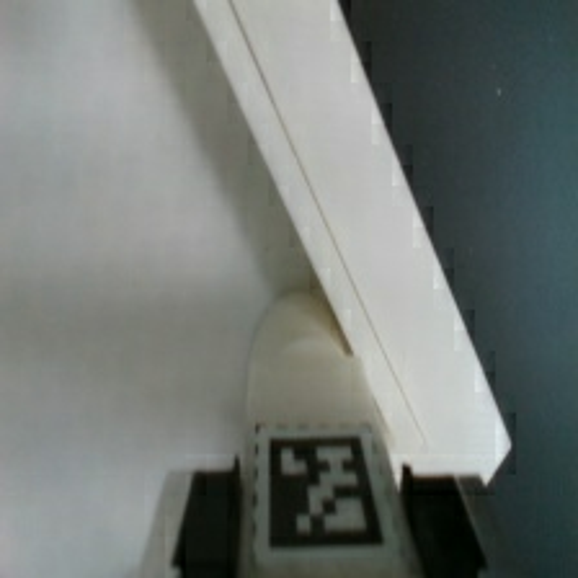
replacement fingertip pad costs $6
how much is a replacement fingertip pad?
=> $6
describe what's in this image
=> A gripper part with a black and white square marker points up from the bottom edge toward a long white diagonal strip, with a pale surface on the left and a dark blue-grey area on the right.
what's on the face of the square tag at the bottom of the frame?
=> A black and white blocky marker pattern.
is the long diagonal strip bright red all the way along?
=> No, the long diagonal strip is white.
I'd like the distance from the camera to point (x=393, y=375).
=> 11.7 cm
